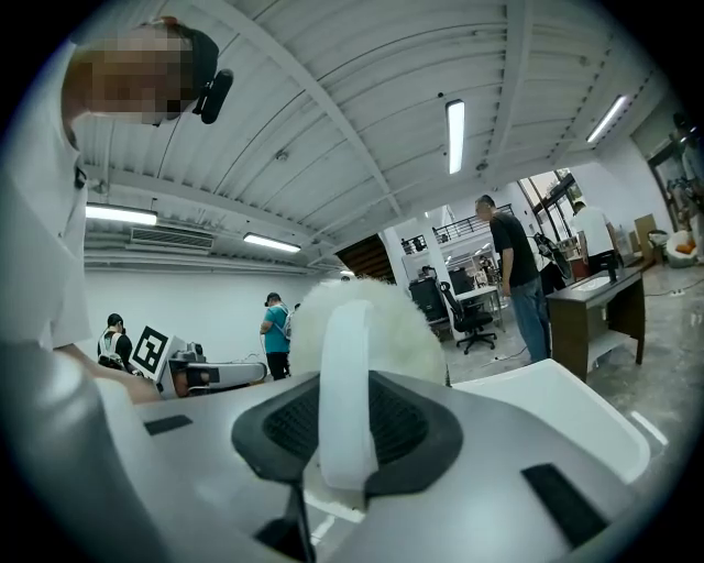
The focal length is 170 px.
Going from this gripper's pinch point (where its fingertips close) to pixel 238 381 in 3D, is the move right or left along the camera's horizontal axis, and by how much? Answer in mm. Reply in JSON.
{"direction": "left", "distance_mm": 140}

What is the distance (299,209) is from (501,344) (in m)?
3.655

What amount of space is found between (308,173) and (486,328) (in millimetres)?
3862

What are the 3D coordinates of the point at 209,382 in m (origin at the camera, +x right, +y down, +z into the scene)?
(-0.182, 0.118, 0.158)

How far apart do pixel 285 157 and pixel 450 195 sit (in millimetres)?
3056

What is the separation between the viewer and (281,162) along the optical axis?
1537 millimetres

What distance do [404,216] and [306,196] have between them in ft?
6.559

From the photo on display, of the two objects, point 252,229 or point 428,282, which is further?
point 428,282

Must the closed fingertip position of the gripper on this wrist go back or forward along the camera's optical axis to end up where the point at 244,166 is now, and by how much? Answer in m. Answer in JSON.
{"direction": "forward", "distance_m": 1.295}

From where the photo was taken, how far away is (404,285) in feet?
12.614

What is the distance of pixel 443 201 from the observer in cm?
291.0

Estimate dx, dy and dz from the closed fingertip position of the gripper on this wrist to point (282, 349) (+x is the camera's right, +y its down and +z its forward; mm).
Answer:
(-846, 677, 1790)

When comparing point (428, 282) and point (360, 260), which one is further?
point (360, 260)

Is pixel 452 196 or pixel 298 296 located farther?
pixel 298 296

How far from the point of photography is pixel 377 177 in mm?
2010

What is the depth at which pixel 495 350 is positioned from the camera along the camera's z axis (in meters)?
1.768

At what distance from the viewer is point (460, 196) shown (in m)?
2.743

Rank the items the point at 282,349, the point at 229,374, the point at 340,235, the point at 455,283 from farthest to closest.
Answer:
1. the point at 340,235
2. the point at 455,283
3. the point at 282,349
4. the point at 229,374

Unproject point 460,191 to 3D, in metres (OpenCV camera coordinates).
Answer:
(2.178, -1.964, 2.710)

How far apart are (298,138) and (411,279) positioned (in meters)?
4.333

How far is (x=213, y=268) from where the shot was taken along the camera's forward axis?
2586 millimetres

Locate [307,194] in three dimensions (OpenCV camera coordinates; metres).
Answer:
(-0.647, -1.402, 2.200)

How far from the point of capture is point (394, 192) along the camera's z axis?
7.882 ft

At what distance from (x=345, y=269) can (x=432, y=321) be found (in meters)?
3.166

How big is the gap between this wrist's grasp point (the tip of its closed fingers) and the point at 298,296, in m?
4.551

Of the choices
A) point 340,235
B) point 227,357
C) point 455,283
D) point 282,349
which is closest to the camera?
point 282,349

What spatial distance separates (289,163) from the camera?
1.592 meters
